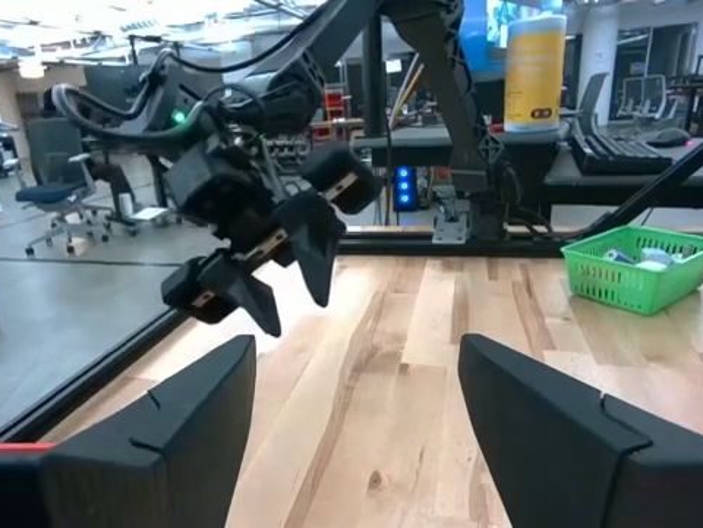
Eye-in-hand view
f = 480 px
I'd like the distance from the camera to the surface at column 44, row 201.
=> 131.7 in.
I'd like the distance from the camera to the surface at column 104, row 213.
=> 179.0 in.
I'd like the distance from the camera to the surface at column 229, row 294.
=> 13.8 in.
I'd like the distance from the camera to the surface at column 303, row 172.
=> 13.4 in.
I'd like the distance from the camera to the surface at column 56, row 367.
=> 84.3 in.
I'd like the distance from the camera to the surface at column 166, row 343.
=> 20.5 in.
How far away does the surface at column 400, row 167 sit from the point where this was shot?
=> The camera is 43.8 in from the surface at column 400, row 167.
